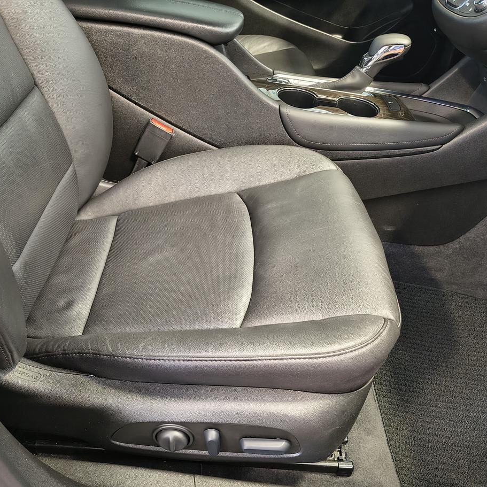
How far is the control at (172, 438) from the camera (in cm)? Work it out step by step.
Edge pixels: (153, 437), (191, 437)
True size ≈ 5.5 cm
Apparent size = 191 - 153 = 38 px
Focal length ≈ 470 px
Distance = focal length × true size / apparent size = 470 × 5.5 / 38 = 68.0 cm
